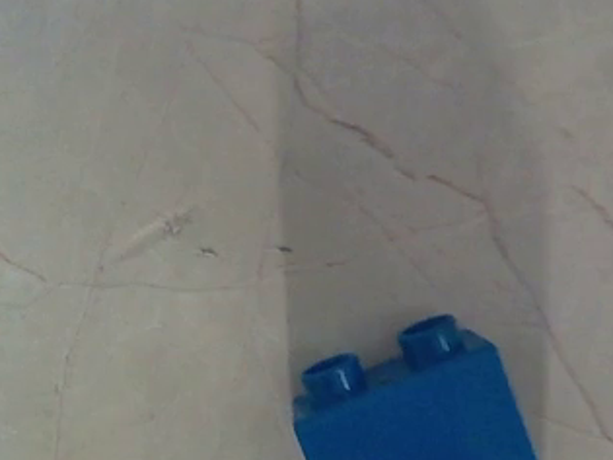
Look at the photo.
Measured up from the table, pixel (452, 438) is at 1.5 centimetres.
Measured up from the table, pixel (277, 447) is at 0.0 centimetres.
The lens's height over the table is 12.2 centimetres.
